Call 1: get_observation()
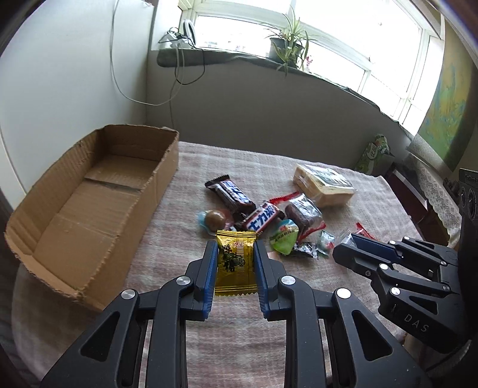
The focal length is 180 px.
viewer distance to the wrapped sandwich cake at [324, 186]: 276 mm
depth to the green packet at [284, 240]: 212 mm
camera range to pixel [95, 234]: 175 mm
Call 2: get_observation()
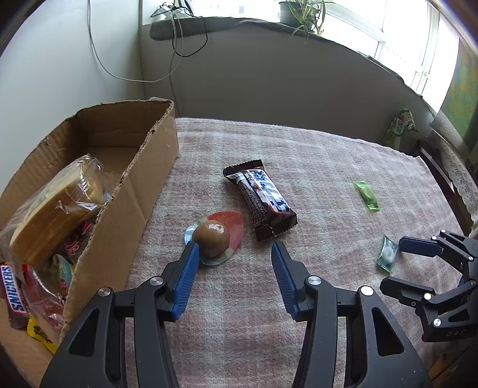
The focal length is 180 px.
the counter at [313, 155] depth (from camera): 224 mm
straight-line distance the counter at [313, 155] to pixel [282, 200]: 117 mm
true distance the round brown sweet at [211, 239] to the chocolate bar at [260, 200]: 50 mm
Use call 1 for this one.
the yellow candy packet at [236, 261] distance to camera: 117 mm
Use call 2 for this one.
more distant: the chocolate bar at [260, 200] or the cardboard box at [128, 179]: The chocolate bar
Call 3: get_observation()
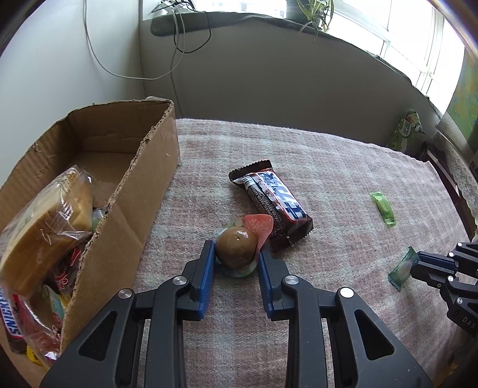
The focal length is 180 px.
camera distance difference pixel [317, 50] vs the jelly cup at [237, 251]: 303 mm
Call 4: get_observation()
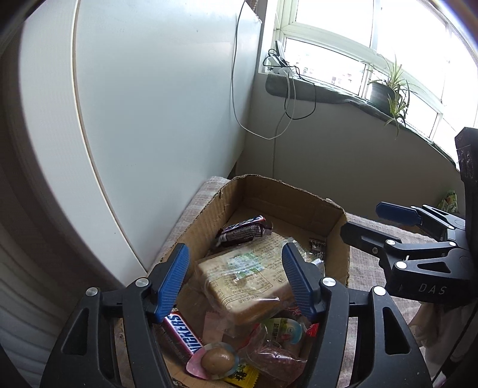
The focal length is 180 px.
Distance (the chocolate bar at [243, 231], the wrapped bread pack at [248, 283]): 75 mm
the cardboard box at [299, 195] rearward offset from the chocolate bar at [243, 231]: 35 mm
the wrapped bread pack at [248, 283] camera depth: 155 mm
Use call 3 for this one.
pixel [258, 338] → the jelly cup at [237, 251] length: 61 mm
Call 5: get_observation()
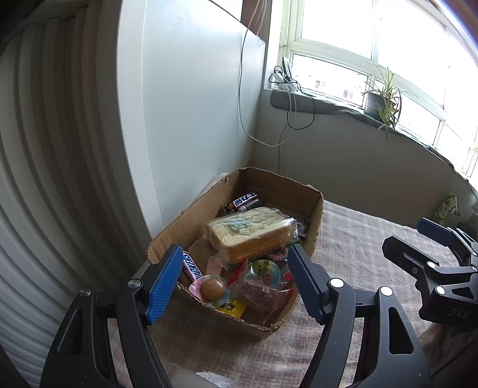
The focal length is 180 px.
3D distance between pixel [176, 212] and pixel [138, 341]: 290 mm
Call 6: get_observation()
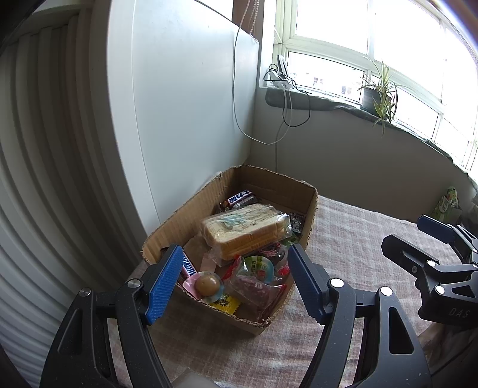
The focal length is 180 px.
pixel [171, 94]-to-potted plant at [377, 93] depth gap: 222 mm
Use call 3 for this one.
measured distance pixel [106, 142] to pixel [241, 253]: 191 mm
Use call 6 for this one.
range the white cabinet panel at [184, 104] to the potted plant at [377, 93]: 691 mm
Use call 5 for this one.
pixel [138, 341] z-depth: 40 mm
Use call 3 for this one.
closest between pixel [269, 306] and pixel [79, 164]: Pixel [269, 306]
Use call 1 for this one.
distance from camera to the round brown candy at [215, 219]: 220 mm
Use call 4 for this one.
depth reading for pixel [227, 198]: 257 mm
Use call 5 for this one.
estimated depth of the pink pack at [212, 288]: 188 mm
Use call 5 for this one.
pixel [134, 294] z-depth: 64 mm
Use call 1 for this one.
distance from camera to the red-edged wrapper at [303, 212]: 234 mm
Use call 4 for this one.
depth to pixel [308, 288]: 70 mm
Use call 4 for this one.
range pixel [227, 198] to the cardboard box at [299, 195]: 102 mm
